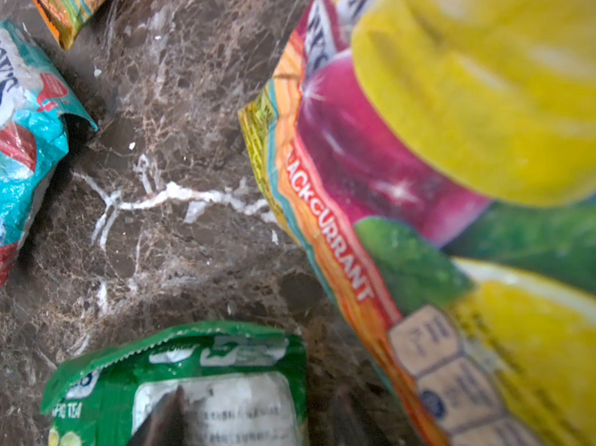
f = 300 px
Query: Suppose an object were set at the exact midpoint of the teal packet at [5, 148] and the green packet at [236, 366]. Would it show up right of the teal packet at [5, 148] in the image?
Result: Yes.
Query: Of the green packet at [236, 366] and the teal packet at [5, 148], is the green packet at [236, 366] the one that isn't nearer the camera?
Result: No.
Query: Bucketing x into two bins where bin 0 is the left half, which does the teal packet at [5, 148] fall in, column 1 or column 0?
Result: Column 0.
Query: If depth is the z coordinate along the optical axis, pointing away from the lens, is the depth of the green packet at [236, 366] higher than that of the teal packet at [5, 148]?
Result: No.
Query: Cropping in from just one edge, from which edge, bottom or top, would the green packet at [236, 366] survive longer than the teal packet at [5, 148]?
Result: Top.
